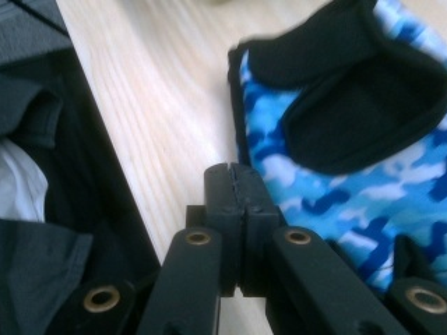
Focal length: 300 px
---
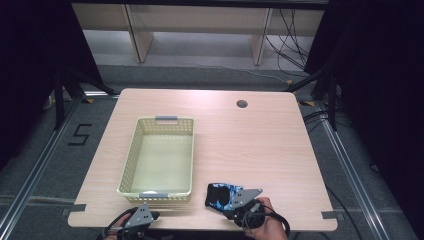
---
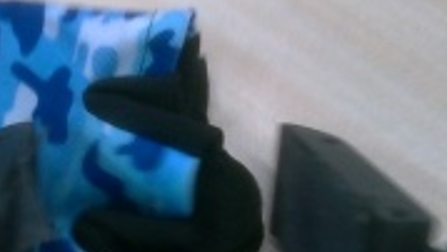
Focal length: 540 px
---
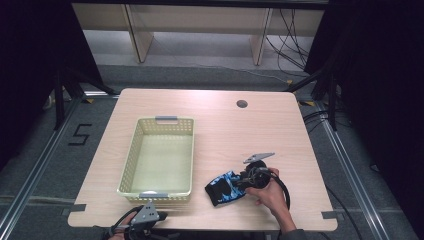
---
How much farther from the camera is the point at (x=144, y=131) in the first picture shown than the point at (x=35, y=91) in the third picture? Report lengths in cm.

5.0

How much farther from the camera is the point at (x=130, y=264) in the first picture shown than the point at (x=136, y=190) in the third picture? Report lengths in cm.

13.7

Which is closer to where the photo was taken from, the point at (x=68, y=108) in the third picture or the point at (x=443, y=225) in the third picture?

point at (x=68, y=108) in the third picture

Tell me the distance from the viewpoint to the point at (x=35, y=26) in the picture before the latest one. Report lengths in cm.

9.9

